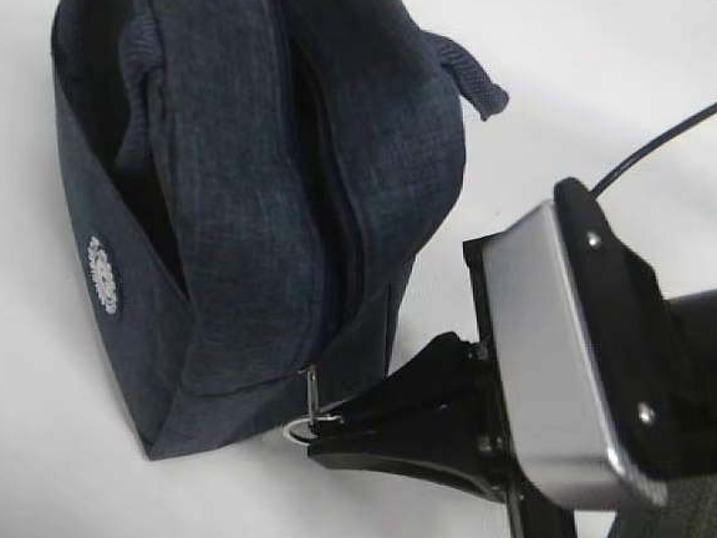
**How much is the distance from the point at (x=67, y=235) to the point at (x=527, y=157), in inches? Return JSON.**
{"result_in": 11.9}

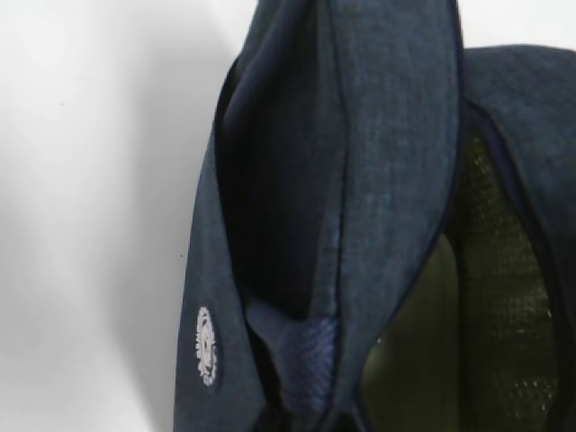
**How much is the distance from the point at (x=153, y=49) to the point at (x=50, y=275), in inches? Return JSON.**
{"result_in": 6.9}

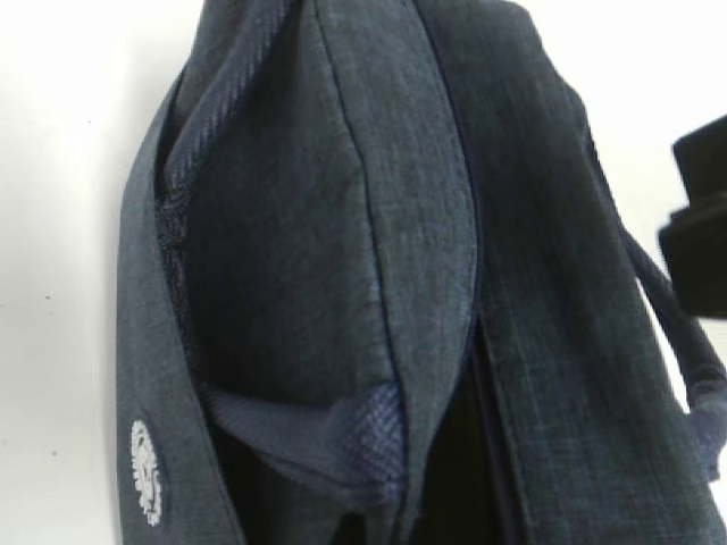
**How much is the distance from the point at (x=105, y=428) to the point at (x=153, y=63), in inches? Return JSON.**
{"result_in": 8.3}

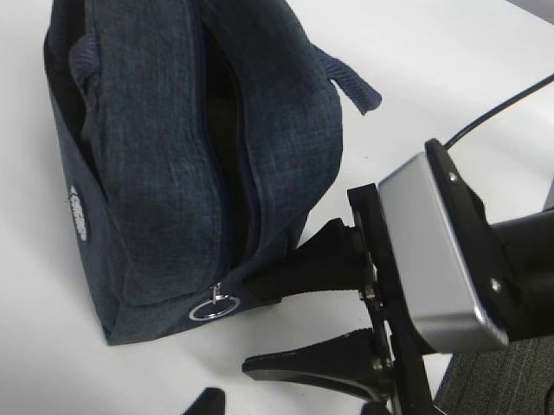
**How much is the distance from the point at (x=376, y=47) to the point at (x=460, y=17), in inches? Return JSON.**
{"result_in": 5.5}

